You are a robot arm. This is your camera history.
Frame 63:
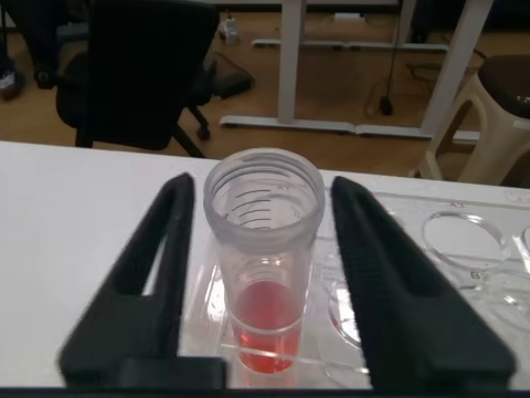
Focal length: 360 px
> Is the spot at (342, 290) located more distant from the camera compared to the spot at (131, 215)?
no
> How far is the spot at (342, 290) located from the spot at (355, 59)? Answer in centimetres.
approx. 215.8 centimeters
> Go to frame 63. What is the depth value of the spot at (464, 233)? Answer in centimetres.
approx. 23.1 centimeters
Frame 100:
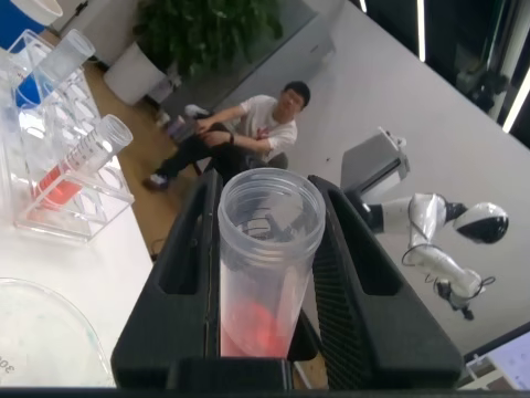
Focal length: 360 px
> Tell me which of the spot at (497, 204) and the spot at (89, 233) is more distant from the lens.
the spot at (497, 204)
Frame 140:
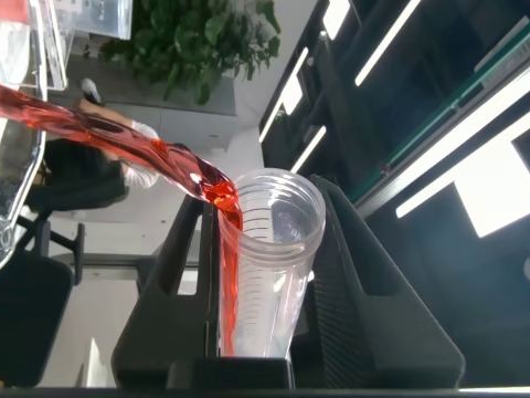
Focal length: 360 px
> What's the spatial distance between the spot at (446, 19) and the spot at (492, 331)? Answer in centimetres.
approx. 296.2 centimeters
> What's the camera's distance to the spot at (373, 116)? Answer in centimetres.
approx. 443.1 centimeters
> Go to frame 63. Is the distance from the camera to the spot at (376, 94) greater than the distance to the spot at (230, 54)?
no
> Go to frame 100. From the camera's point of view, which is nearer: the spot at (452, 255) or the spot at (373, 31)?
the spot at (452, 255)
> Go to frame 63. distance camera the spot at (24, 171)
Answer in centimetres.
approx. 28.2 centimeters
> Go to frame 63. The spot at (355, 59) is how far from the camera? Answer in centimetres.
approx. 212.1 centimeters
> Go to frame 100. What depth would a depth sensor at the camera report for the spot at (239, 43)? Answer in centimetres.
approx. 289.8 centimeters
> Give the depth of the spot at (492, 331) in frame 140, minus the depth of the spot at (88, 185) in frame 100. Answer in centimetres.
316.7 centimeters
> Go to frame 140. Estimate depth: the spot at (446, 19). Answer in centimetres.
approx. 355.2 centimeters
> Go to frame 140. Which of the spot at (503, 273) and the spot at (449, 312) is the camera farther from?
the spot at (449, 312)
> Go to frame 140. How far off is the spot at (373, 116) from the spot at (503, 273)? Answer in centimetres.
approx. 214.1 centimeters
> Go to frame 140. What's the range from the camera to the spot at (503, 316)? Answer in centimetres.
approx. 337.0 centimeters
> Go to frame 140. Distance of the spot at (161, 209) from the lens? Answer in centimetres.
approx. 335.4 centimeters
